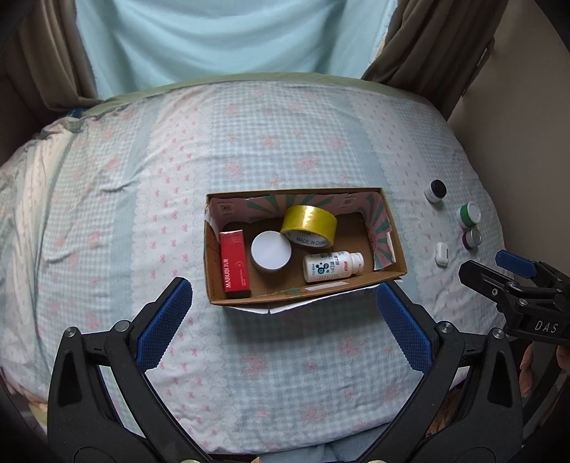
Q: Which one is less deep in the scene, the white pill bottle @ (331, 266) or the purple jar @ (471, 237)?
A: The white pill bottle.
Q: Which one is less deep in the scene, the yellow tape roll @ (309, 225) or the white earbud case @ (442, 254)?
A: The yellow tape roll.
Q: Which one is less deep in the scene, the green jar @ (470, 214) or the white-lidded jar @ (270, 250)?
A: The white-lidded jar.
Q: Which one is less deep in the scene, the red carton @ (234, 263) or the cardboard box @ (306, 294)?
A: The cardboard box.
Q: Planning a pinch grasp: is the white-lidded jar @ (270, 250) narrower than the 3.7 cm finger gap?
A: Nope.
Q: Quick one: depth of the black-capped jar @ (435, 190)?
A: 47.8 cm.
